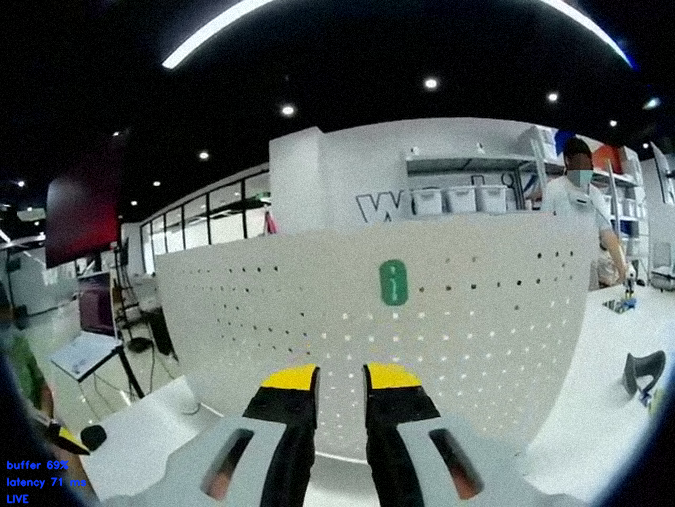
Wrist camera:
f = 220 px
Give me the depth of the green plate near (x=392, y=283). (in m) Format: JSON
{"answer_m": 0.21}
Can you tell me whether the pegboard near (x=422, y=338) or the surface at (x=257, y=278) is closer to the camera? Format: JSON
{"answer": "pegboard near (x=422, y=338)"}
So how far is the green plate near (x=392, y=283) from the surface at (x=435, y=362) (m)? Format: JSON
{"answer_m": 0.10}
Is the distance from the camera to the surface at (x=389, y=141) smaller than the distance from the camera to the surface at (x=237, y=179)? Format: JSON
{"answer": true}
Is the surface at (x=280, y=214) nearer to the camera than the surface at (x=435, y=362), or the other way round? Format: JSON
{"answer": "surface at (x=435, y=362)"}
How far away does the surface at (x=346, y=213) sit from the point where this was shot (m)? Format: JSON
{"answer_m": 2.69}
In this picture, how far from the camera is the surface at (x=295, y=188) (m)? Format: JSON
{"answer_m": 2.58}
